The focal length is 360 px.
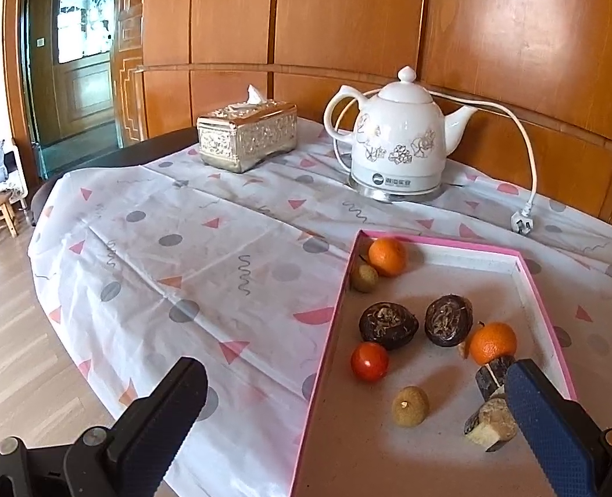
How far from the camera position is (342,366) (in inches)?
10.37

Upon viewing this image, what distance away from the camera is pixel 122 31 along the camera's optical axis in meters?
1.885

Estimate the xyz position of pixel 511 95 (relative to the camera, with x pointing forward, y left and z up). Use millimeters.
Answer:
(466, -322, 252)

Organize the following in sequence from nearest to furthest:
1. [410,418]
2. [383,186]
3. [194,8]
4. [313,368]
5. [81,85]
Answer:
[410,418]
[313,368]
[383,186]
[194,8]
[81,85]

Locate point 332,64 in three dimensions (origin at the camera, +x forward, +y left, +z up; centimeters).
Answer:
(67.0, -4.5, 38.1)

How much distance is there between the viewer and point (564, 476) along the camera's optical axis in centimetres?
5.5

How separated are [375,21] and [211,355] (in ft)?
2.037

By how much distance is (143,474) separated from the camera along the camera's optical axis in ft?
0.218

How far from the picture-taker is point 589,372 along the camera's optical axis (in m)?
0.234

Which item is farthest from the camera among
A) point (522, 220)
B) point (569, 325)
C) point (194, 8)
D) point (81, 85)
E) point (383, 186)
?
point (81, 85)

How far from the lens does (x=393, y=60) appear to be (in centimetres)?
58.3

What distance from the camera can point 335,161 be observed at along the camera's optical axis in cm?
63.7

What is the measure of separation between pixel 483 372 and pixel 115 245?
430 mm

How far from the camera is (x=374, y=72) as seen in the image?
62.1 centimetres

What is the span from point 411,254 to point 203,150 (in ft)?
1.490

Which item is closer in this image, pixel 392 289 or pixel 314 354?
pixel 314 354

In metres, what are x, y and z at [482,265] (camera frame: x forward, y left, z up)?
(0.362, -0.194, -0.019)

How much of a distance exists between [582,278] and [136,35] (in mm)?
2459

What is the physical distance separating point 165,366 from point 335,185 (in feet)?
1.269

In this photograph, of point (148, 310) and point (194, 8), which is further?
point (194, 8)

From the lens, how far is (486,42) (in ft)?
1.491

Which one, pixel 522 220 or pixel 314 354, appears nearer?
pixel 314 354

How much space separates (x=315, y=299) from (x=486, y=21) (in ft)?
1.668
